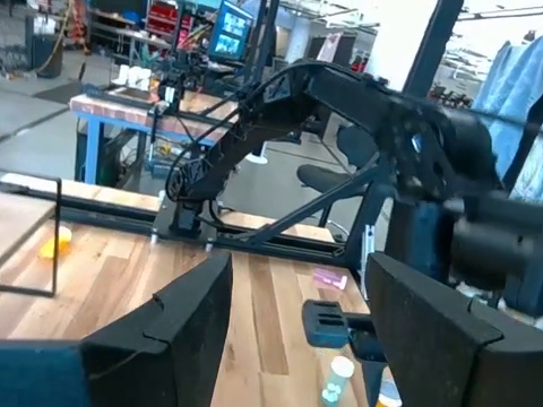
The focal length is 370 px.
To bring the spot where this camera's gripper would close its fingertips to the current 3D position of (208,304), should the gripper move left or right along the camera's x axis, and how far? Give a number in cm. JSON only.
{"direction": "left", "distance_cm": 2.3}

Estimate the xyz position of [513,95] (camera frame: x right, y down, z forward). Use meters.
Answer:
(1.622, -0.726, 2.438)

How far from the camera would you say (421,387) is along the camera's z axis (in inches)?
3.02

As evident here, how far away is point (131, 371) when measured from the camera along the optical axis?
42mm

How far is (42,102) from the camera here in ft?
12.93

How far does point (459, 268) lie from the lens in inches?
11.75

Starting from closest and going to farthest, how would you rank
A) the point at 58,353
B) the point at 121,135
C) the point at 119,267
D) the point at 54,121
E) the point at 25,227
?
the point at 58,353
the point at 25,227
the point at 119,267
the point at 121,135
the point at 54,121

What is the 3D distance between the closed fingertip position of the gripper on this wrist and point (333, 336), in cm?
24.8

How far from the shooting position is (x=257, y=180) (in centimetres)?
337.2

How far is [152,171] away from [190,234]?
205.9cm

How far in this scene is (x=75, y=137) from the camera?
10.861 feet

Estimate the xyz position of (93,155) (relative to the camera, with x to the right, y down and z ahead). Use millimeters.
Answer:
(-820, -221, 1682)

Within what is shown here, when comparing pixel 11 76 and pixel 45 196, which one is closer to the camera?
pixel 45 196

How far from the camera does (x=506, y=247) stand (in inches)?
10.57

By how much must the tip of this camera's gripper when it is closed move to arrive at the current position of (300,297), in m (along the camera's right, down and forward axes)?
(0.042, 0.151, 0.552)

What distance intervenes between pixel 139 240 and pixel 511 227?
0.61m

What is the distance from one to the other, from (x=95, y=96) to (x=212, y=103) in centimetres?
62.5

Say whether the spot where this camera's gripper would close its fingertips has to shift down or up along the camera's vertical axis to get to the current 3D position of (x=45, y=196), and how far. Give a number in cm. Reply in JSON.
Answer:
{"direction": "up", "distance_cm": 3.5}

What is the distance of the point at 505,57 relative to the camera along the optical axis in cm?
267.4

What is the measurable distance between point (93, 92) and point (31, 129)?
1.99m

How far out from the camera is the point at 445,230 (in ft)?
1.06

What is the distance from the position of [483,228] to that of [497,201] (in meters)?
0.02

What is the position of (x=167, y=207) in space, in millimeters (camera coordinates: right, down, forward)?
(-225, 9, 795)

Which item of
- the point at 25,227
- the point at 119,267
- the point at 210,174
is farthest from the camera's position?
the point at 210,174

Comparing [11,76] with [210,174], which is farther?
[11,76]

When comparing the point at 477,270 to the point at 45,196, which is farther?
the point at 45,196

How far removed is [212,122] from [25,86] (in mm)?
3820
